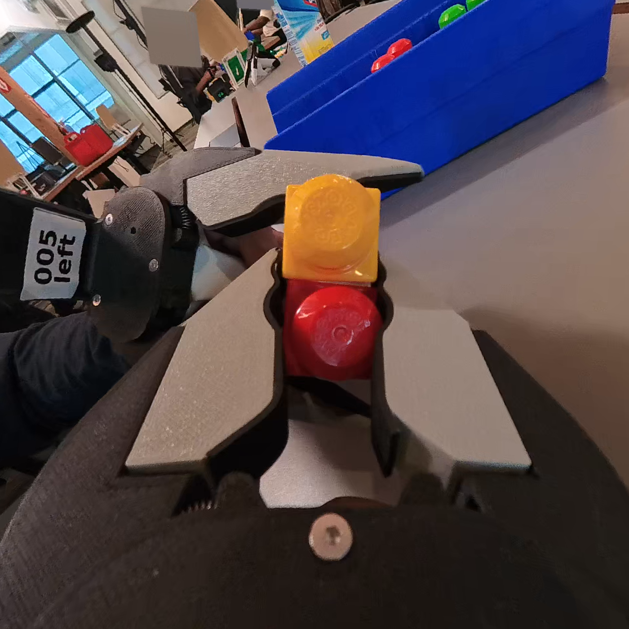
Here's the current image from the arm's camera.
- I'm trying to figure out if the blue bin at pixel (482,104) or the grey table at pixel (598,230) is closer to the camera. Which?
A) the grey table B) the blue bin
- A
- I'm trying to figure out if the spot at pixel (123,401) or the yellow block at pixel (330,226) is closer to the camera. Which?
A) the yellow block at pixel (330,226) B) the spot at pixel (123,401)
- B
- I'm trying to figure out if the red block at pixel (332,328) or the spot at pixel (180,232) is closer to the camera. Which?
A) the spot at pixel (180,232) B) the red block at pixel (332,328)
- B
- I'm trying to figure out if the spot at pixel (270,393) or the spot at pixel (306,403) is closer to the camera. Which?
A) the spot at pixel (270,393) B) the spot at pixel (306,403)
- A
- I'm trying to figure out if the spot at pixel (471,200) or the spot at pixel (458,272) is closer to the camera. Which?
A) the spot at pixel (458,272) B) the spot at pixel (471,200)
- A
